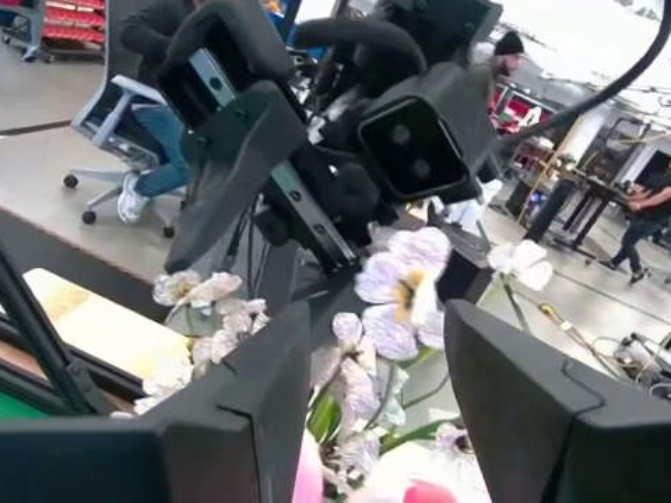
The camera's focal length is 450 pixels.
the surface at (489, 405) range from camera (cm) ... 8.2
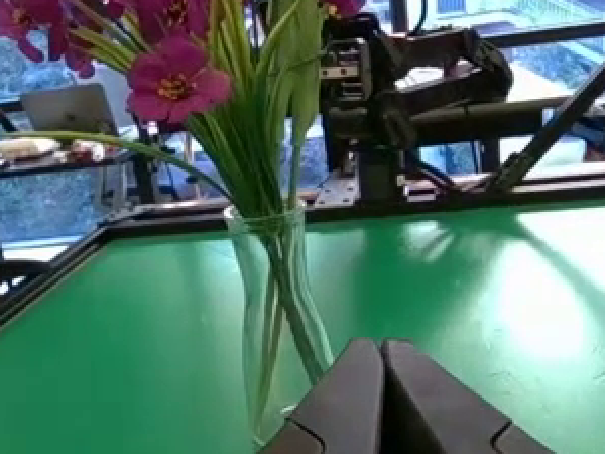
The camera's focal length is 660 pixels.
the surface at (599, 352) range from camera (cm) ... 44.9
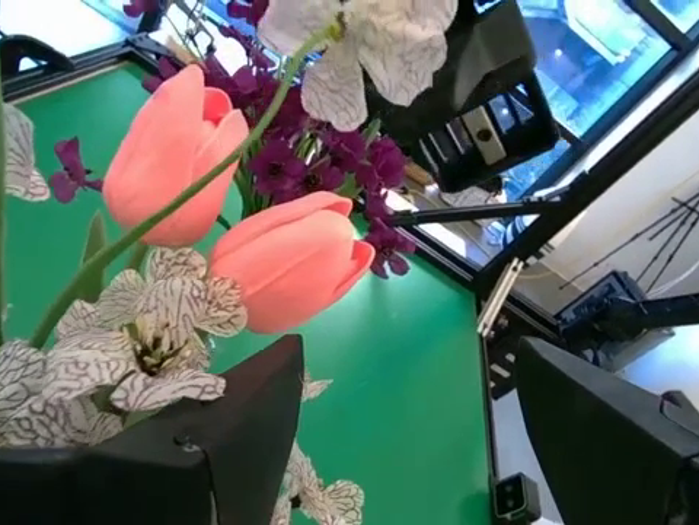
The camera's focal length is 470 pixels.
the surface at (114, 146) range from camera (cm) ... 59.2
